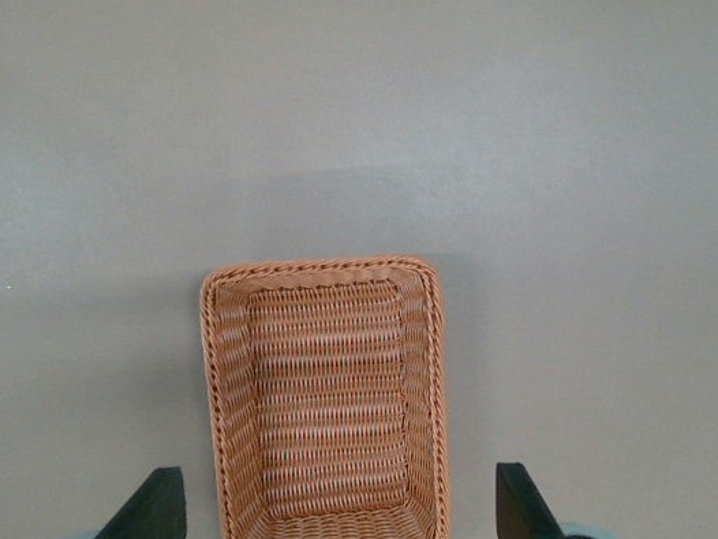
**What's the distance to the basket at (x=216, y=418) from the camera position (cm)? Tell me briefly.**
Roughly 55.6 cm.

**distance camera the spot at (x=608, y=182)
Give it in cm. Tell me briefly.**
Estimated at 58.4 cm.

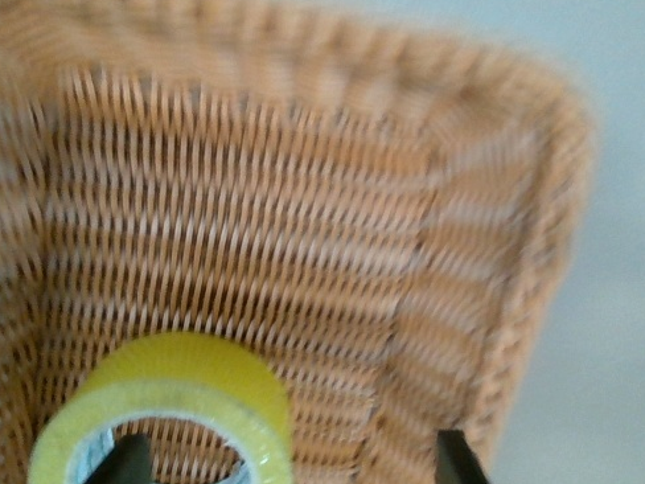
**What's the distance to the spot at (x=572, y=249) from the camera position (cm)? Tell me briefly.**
Roughly 24.9 cm.

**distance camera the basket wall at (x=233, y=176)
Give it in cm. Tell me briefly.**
Estimated at 23.2 cm.

